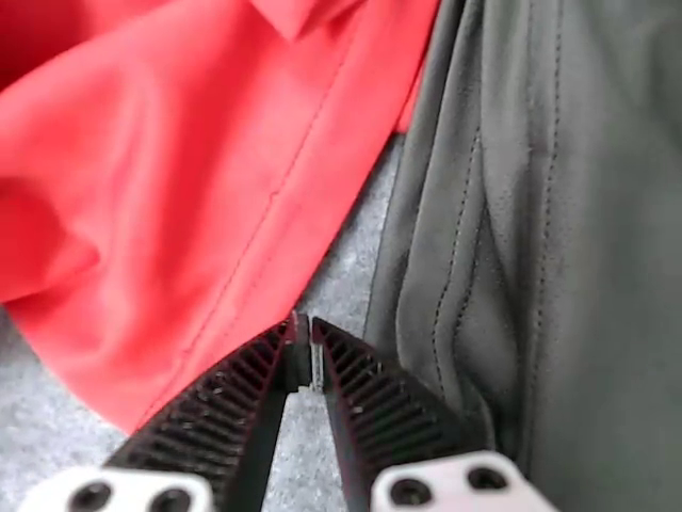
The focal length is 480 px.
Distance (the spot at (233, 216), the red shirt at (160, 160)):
21 millimetres.
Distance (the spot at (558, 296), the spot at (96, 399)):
121 millimetres.
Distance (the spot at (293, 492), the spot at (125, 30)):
121 millimetres.
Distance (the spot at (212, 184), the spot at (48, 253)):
47 millimetres.
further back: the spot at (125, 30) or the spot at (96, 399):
The spot at (96, 399).
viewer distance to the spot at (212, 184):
112 millimetres.
